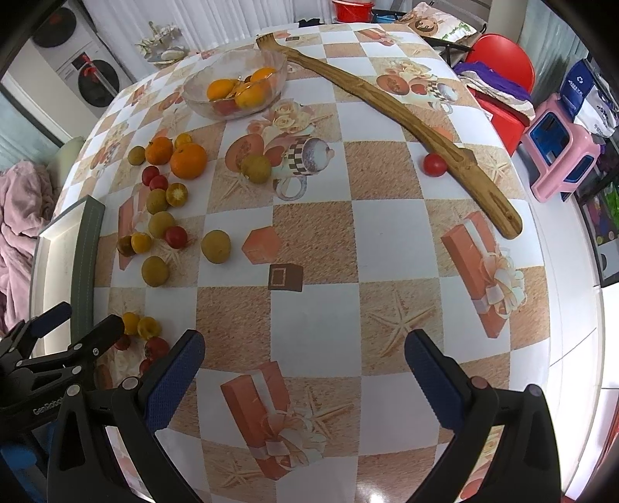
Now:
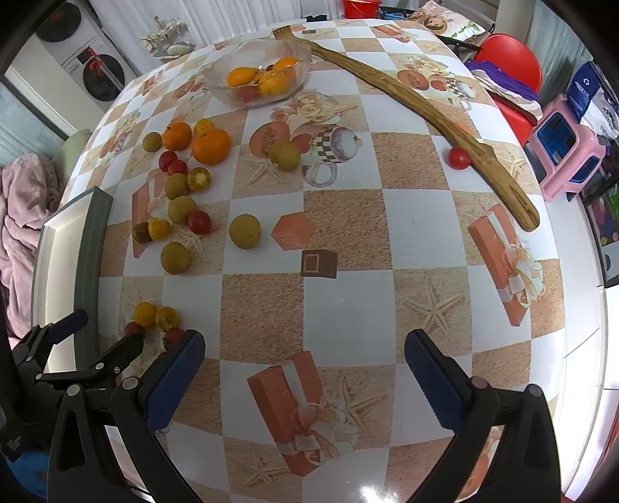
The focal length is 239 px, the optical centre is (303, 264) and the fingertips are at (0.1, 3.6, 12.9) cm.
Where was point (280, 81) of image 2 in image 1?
[255, 94]
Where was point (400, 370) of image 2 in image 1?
[366, 382]
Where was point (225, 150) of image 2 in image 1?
[202, 165]
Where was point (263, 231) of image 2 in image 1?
[233, 245]
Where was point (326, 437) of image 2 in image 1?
[295, 444]
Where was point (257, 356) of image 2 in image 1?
[229, 365]
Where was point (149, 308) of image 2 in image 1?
[132, 318]
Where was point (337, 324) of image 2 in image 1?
[302, 336]
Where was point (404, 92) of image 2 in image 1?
[381, 98]
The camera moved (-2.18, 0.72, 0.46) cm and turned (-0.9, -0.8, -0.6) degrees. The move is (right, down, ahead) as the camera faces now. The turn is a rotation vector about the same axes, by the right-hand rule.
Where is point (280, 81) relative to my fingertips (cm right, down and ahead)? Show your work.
In image 1: (255, 94)
Lens distortion: too large to triangulate
Depth ≈ 18.3 cm
Right of the camera ≈ -2.3 cm
Down from the camera ≈ -17.9 cm
From the fingertips = (right, down, depth) − fingertips = (-2.3, -17.9, 18.3) − (0.1, 3.6, 12.9) = (-2.4, -21.5, 5.4) cm
Between the fingers? no
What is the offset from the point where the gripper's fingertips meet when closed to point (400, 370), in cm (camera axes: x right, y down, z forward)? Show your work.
In image 1: (366, 382)
Lens distortion: too large to triangulate
Depth ≈ 14.1 cm
Right of the camera ≈ 6.6 cm
Down from the camera ≈ 7.2 cm
From the fingertips = (right, down, depth) − fingertips = (6.6, 7.2, 14.1) − (0.1, 3.6, 12.9) = (6.5, 3.6, 1.2) cm
Between the fingers? no
